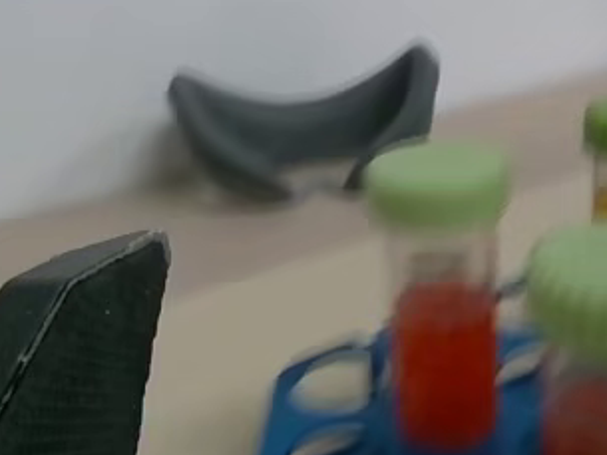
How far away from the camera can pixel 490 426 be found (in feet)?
0.696

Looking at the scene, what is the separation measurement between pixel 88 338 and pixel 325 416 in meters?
0.159

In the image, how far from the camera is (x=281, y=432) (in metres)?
0.226

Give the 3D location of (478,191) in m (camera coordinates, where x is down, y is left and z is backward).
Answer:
(-0.009, -0.042, -0.185)

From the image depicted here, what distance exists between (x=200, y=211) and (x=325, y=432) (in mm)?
304

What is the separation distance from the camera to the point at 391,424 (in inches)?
8.60

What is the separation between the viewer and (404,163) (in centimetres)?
19.4

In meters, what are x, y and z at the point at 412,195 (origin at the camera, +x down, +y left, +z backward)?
(-0.008, -0.026, -0.183)

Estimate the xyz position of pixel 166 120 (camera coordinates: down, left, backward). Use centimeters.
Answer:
(-7.7, 9.6, -56.3)

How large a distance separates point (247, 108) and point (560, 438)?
1.415 ft

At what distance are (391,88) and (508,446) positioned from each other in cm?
39.4

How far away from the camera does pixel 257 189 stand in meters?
0.498

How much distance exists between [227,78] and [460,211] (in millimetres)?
412

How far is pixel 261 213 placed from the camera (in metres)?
0.497

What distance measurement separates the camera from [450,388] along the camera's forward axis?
0.674 ft

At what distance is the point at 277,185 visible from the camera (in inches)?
19.53

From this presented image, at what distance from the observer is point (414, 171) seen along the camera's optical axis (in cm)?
18.9
